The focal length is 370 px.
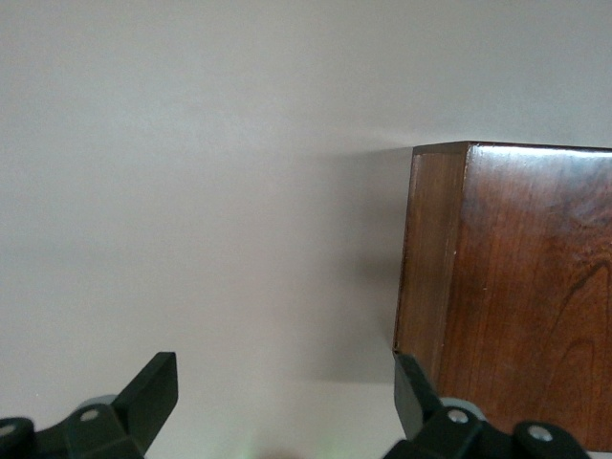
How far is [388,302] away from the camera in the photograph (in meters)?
0.621

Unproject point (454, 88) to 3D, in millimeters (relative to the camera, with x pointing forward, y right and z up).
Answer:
(554, 219, 218)

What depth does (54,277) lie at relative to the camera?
0.620m

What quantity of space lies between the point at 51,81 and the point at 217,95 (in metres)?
0.255

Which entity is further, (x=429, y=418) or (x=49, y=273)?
(x=49, y=273)

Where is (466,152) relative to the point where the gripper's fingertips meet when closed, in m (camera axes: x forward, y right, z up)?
(0.205, 0.168, 0.143)

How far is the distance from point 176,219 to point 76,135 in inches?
7.88

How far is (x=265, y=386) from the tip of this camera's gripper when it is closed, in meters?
0.537

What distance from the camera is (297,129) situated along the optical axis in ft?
1.866

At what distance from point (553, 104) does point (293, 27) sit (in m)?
0.408

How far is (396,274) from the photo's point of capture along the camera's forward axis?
611 millimetres

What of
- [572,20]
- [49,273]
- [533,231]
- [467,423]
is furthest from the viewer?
[49,273]

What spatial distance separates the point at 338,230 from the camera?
1.963 ft

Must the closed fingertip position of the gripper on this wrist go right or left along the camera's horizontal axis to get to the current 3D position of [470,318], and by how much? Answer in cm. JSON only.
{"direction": "right", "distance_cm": 18.5}

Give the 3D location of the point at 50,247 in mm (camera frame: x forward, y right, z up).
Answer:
(609, -429, -23)

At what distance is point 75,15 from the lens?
1.775ft

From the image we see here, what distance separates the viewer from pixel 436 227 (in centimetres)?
44.6

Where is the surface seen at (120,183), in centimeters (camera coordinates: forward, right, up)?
(58.8, -30.0, 8.1)

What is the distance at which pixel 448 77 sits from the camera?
1.808 ft

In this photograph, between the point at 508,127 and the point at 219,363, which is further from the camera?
the point at 219,363

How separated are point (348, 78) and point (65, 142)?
0.451 meters

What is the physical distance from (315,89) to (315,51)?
0.178 ft

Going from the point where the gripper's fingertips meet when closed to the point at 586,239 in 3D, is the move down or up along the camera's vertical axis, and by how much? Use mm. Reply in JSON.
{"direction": "up", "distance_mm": 56}

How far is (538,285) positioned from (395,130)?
0.979ft

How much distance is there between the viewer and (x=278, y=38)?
54.3 cm

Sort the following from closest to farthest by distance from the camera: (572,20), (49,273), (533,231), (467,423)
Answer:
(467,423) < (533,231) < (572,20) < (49,273)
